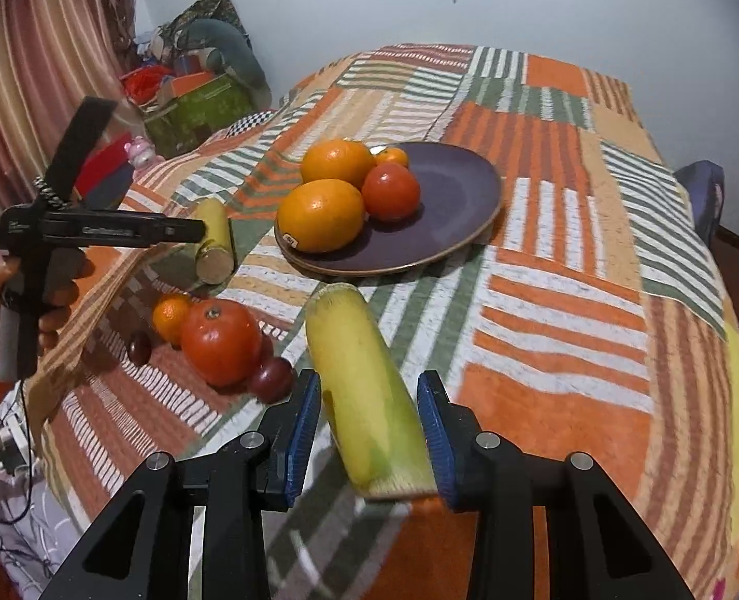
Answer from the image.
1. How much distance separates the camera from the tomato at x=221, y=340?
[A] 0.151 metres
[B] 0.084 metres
[A] 0.151 metres
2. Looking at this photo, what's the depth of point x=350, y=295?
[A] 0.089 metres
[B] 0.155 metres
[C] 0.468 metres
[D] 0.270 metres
[B] 0.155 metres
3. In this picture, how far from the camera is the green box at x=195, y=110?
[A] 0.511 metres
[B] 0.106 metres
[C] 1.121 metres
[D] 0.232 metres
[C] 1.121 metres
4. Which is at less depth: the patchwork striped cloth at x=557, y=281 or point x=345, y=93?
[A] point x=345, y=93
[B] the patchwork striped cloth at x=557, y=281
[B] the patchwork striped cloth at x=557, y=281
